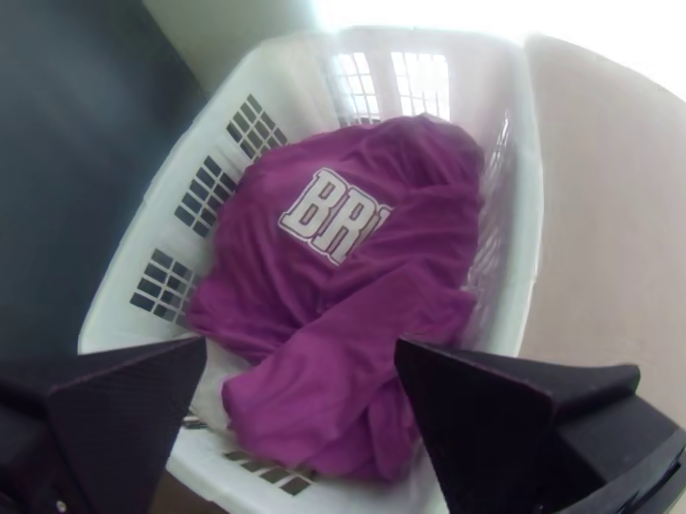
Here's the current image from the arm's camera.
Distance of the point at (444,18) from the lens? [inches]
18.9 inches
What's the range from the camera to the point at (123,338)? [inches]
12.8 inches
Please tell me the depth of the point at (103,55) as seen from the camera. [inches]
21.7 inches
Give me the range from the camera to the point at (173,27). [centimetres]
68.0 centimetres
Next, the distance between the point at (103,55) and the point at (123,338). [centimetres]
74.1 centimetres
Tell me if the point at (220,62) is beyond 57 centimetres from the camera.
Yes
